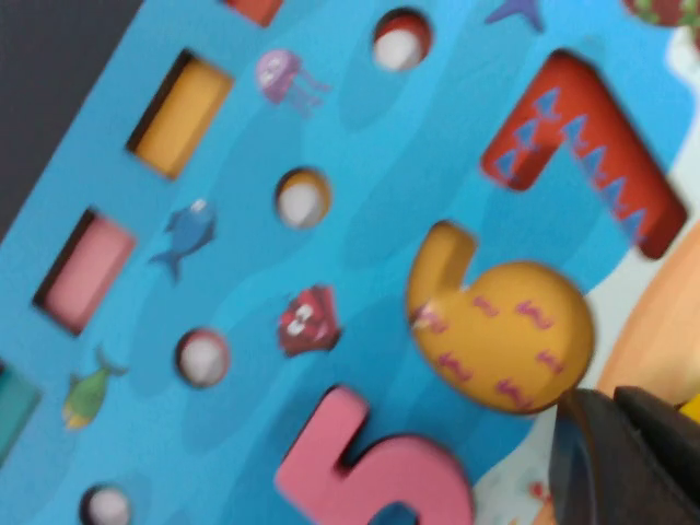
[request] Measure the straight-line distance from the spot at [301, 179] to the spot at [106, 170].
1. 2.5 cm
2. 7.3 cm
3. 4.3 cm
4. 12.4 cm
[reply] 3.
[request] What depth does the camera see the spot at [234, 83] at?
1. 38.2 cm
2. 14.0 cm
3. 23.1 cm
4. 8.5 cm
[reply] 2.
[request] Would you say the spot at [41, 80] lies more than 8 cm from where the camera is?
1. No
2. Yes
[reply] 2.
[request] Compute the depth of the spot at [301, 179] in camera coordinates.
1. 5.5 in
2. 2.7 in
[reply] 1.
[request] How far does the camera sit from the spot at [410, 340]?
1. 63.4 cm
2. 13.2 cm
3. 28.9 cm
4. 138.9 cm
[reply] 2.
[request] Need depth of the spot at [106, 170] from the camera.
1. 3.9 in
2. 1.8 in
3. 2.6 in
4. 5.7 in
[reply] 4.
